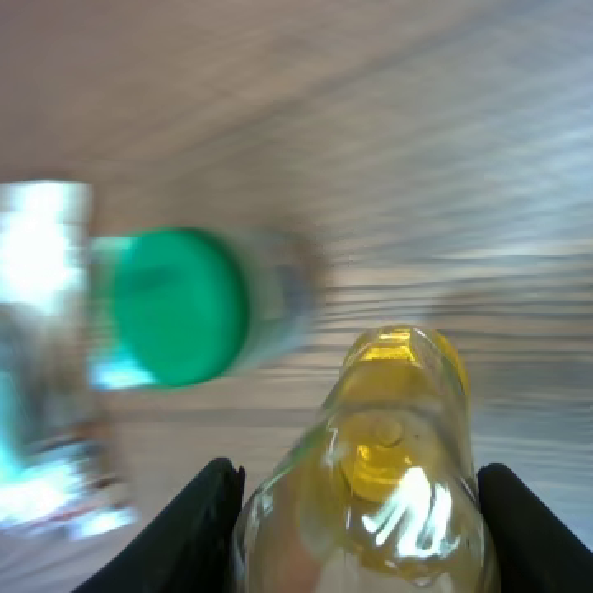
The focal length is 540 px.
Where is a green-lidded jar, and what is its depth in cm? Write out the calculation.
Position in the image: (201, 302)
Edge pixels: (200, 229), (200, 381)
Apparent size = 381 − 229 = 152 px
Real size ≈ 5.9 cm
Distance = focal length × real size / apparent size = 540 × 5.9 / 152 = 21.0 cm
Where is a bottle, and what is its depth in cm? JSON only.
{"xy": [363, 521], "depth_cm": 7.5}
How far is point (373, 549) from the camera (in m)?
0.073
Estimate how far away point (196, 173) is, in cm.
29.6
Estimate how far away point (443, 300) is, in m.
0.254
